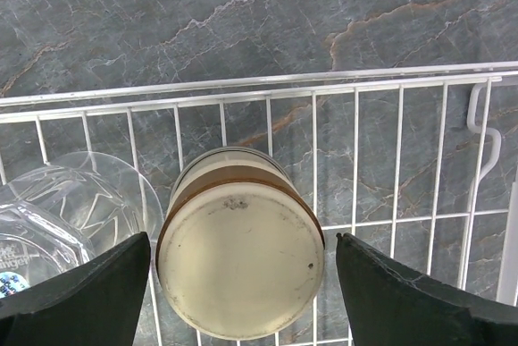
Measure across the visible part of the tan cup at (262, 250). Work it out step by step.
True size ≈ 6.3 cm
Opposite edges: (164, 223), (323, 268)
Apparent size = √((323 - 164)² + (268 - 223)²) = 165 px
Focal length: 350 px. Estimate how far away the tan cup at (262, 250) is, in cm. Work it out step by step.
Distance from the camera = focal length · true size / apparent size = 350 · 6.3 / 165 = 13.4 cm
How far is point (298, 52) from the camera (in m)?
0.238
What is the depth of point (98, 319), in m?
0.098
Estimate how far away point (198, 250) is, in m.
0.130
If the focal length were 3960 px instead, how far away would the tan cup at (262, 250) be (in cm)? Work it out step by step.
Distance from the camera = focal length · true size / apparent size = 3960 · 6.3 / 165 = 151.2 cm
